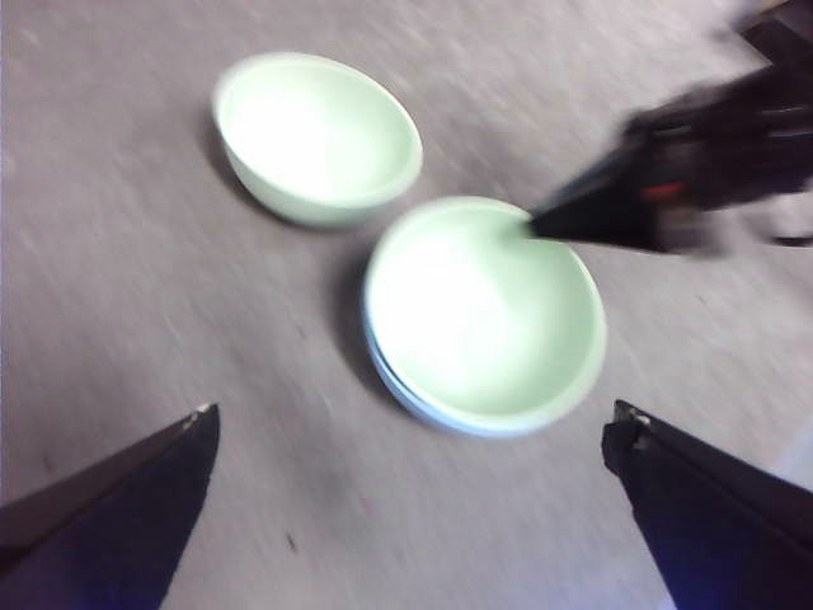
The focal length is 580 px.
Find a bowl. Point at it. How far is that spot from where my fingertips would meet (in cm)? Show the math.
Where the fingertips would meet: at (415, 422), depth ≈ 13.3 cm
Bowl: at (320, 142), depth ≈ 45.9 cm
Ahead = object depth - fingertip depth = 45.9 - 13.3 = 32.6 cm
Right of the fingertips ≈ -7.6 cm
Down from the fingertips ≈ -15.7 cm
Total distance = √(ahead² + right² + down²) = √(32.6² + (-7.6)² + (-15.7)²) = 37.0 cm
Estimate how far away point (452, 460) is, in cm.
35.6
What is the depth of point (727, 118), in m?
0.291
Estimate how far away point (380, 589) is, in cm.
30.4
